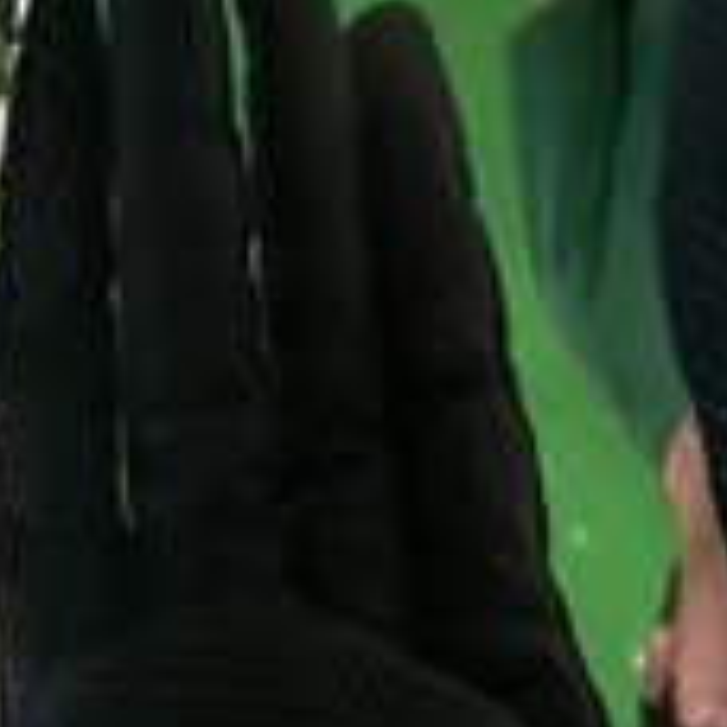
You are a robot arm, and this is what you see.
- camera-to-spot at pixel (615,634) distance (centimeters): 136
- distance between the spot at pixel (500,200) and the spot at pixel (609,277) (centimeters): 44
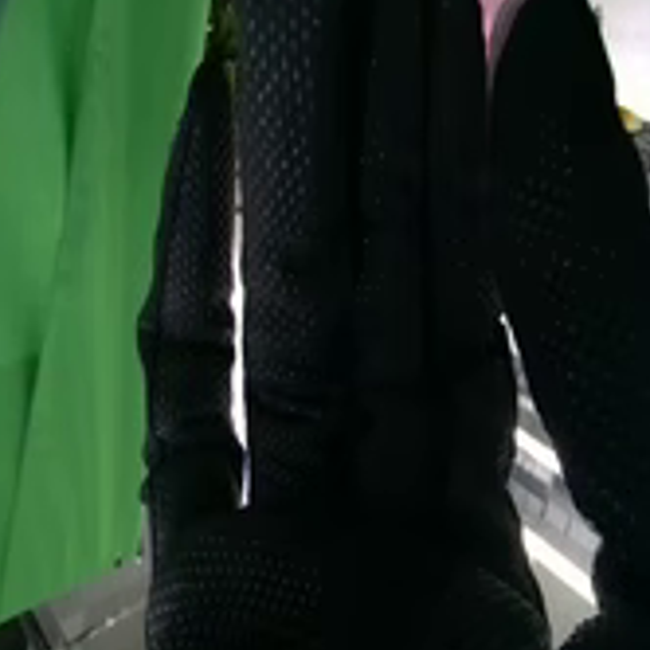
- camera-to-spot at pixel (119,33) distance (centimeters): 108
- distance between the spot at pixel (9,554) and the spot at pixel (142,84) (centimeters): 86
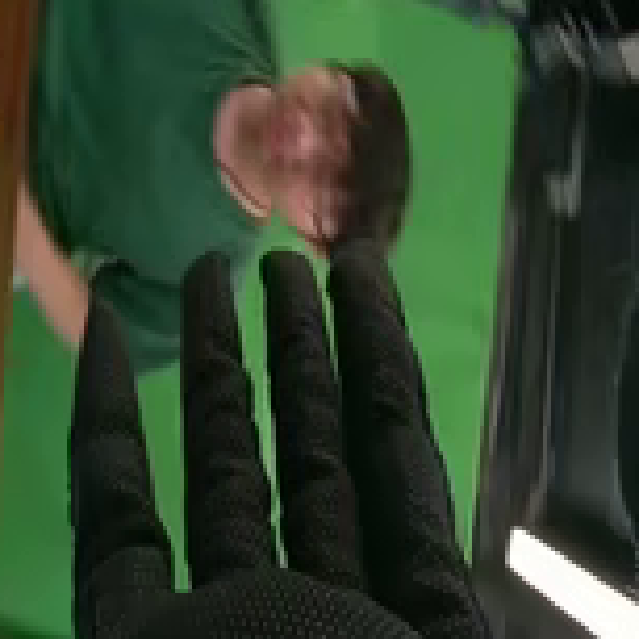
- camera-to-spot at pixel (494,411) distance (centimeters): 340
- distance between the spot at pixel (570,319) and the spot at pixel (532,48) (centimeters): 303
